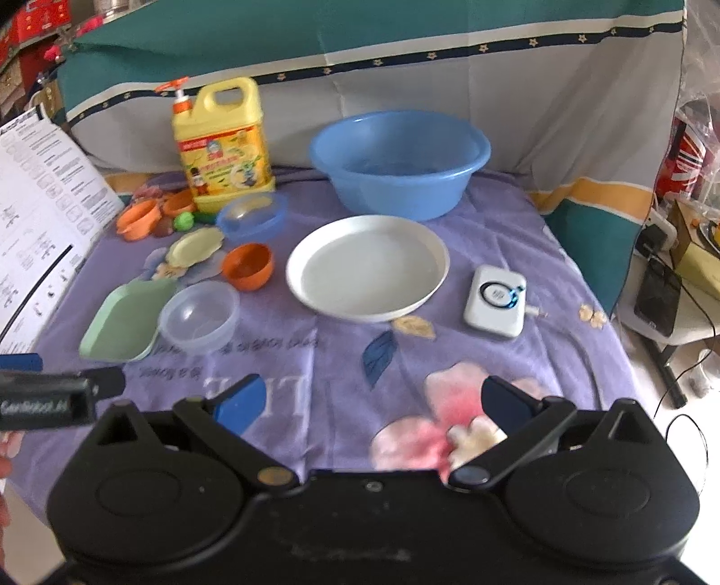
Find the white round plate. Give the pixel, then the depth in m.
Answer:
(368, 273), 0.400 m

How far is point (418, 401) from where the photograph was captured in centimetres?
27.7

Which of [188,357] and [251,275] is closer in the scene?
[188,357]

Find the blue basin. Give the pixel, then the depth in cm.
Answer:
(398,160), 59.3 cm

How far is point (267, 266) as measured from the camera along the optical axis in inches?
14.66

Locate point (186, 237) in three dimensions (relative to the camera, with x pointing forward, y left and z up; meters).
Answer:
(0.482, 0.306, 0.098)

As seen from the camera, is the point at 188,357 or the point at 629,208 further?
the point at 629,208

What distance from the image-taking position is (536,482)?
50 millimetres

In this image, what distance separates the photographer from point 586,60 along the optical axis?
0.381 metres

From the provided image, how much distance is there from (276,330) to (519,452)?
313 millimetres

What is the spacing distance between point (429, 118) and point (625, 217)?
37.4cm

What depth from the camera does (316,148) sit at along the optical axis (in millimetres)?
464

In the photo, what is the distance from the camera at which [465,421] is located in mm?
259

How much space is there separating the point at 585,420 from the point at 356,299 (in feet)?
1.014

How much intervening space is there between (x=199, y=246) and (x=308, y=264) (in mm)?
200

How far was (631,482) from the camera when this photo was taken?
4.2cm

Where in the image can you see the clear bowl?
[198,317]

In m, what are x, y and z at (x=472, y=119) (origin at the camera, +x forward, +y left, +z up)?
(0.532, -0.184, 0.327)

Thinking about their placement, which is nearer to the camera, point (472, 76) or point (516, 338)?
point (516, 338)

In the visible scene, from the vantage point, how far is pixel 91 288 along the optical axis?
1.375 feet

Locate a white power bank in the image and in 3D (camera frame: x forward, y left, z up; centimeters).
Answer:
(495, 301), at (33.4, -12.9, -0.5)
